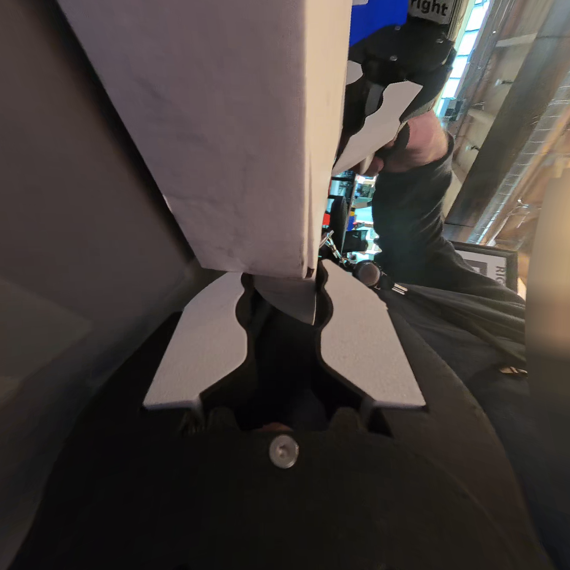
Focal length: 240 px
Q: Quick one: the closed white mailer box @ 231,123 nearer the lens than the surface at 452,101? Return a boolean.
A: true
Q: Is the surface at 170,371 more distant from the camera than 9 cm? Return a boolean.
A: false
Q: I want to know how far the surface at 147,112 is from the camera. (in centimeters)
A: 6.3 cm
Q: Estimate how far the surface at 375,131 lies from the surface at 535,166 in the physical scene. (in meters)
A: 4.447 m
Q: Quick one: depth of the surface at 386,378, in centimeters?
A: 6.7 cm
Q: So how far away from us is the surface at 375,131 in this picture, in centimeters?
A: 18.9 cm
